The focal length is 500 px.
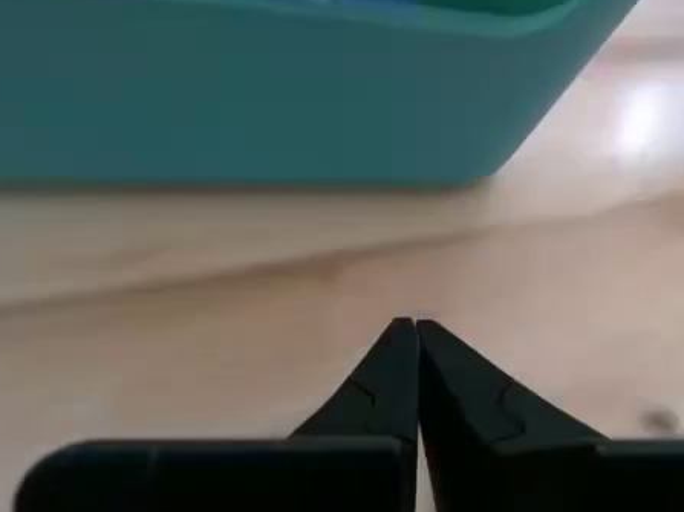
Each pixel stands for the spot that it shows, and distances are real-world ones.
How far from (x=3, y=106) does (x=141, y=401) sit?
0.083 m

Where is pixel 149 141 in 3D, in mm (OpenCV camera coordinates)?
(-56, -33, 147)

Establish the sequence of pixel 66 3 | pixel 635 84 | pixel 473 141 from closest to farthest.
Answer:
1. pixel 66 3
2. pixel 473 141
3. pixel 635 84

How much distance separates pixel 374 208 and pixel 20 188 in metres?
0.115

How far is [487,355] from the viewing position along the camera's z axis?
0.504ft

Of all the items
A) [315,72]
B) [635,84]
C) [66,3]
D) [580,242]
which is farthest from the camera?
[635,84]

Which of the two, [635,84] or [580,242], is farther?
[635,84]

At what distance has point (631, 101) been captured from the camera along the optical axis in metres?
0.267

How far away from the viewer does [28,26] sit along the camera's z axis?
11.3 centimetres

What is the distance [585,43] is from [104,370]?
0.538ft

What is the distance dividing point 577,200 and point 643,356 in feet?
0.240

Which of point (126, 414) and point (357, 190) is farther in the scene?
point (357, 190)

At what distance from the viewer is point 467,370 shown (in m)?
0.077

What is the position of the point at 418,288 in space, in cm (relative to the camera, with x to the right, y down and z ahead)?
(2.6, 1.1, 16.5)

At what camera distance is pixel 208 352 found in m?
0.139

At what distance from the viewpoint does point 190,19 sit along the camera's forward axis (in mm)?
114

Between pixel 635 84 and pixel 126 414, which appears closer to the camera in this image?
pixel 126 414

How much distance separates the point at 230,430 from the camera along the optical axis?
128mm

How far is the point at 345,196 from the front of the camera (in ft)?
0.603

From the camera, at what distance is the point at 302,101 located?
14.0cm

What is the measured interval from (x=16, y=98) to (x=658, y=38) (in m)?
0.376

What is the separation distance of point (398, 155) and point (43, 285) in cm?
11.4

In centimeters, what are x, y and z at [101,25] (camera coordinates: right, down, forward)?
(-5.3, -5.2, 11.3)
